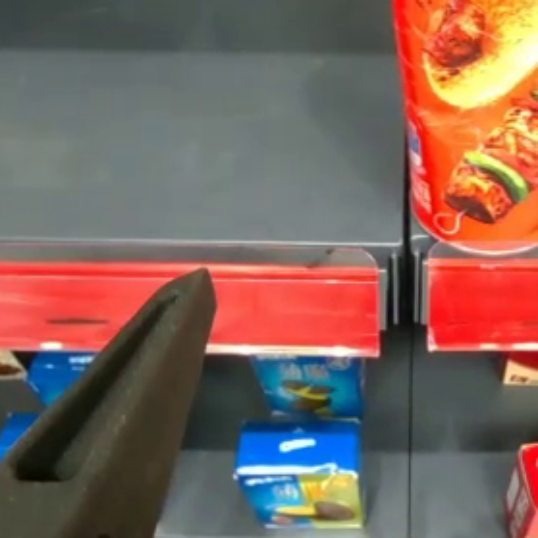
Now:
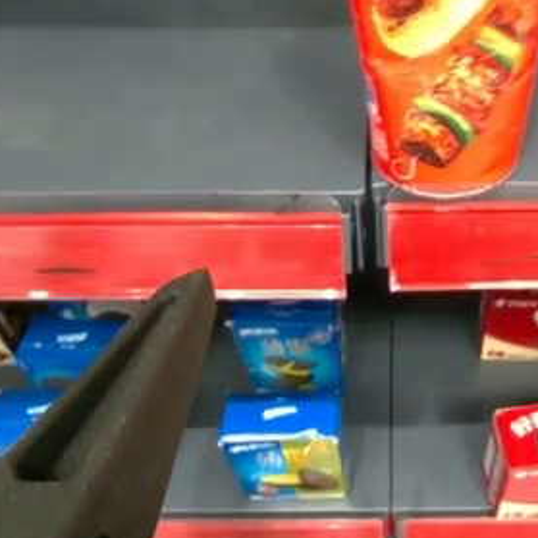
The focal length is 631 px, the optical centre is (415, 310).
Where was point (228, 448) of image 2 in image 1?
[243, 480]
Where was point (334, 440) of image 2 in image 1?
[354, 475]
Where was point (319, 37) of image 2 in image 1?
[351, 65]
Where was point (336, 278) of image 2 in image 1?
[369, 335]
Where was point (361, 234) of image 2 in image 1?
[398, 289]
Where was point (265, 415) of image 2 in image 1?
[282, 447]
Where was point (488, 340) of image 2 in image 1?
[511, 366]
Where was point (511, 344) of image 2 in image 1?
[536, 370]
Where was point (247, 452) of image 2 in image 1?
[263, 484]
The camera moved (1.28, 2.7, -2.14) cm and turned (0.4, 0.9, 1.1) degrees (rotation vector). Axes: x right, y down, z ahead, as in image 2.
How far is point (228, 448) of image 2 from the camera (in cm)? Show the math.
Match in image 1: (243, 480)
Lens distortion: small
With the camera's turn undone = (243, 480) rotated by (-0.4, -0.9, -1.1) degrees = (235, 489)
Parallax in y = 489 - 448 = 41 px
Pixels from centre = 489 - 310 = 179 px
Depth = (focal length * move down - pixels from centre * move ahead) / parallax = (631 * 2.7 - 179 * (-2.14)) / 41 = (1703.7 - (-383.06)) / 41 = 2086.76 / 41 = 50.9 cm
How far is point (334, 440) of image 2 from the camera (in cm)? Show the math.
Match in image 1: (354, 475)
Lens distortion: small
With the camera's turn undone = (354, 475) rotated by (-0.4, -0.9, -1.1) degrees = (347, 481)
Parallax in y = 481 - 440 = 41 px
Pixels from centre = 481 - 310 = 171 px
Depth = (focal length * move down - pixels from centre * move ahead) / parallax = (631 * 2.7 - 171 * (-2.14)) / 41 = (1703.7 - (-365.94)) / 41 = 2069.64 / 41 = 50.5 cm
